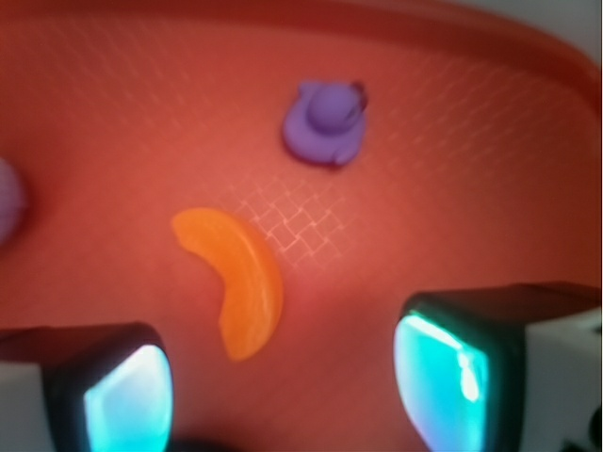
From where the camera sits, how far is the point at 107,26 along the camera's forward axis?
13.4 centimetres

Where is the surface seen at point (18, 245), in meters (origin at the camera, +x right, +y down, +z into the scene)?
(-0.112, 0.006, 0.121)

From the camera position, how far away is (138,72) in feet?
0.434

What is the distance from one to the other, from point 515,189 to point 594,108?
0.079 meters

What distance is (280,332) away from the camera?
0.124 m

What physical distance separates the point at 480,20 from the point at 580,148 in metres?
0.083

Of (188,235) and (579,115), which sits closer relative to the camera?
(188,235)

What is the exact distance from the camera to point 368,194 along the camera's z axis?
133mm

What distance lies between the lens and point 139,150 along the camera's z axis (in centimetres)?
12.9

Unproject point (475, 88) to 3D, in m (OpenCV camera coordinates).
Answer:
(0.091, -0.068, 0.142)

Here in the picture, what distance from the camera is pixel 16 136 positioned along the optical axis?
126 millimetres

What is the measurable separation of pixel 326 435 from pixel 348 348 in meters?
0.036

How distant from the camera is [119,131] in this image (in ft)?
0.424

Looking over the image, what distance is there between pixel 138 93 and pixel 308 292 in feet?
0.368

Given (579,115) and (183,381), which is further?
(579,115)

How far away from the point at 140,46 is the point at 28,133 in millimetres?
63

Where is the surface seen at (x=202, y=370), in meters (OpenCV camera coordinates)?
(-0.033, 0.056, 0.121)

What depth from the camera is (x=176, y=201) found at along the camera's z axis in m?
0.128

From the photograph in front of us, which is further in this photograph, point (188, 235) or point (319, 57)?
point (319, 57)

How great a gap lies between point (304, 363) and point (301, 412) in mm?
20

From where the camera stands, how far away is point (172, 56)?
0.134m
